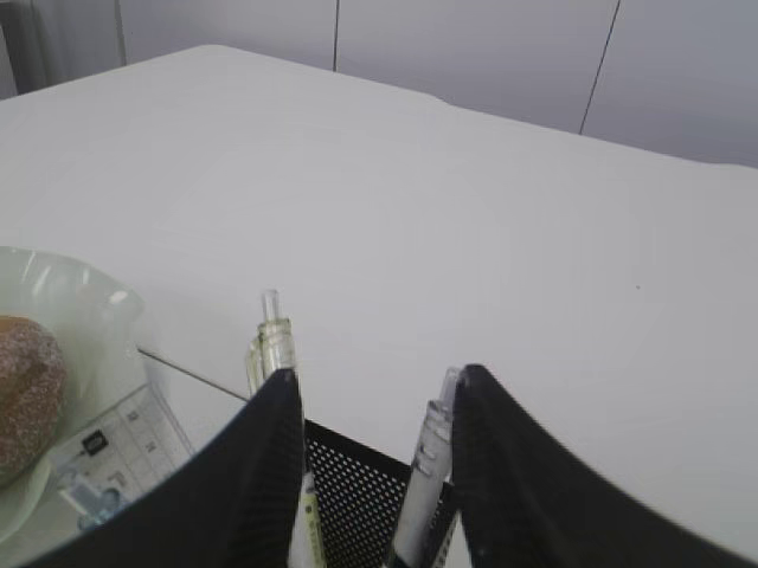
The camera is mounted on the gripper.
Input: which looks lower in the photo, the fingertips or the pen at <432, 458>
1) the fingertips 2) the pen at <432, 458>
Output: 2)
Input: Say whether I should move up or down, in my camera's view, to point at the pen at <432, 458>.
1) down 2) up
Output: 1)
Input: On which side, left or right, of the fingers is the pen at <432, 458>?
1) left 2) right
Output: 2)
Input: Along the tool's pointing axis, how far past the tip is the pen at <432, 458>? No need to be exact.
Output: 2 centimeters.
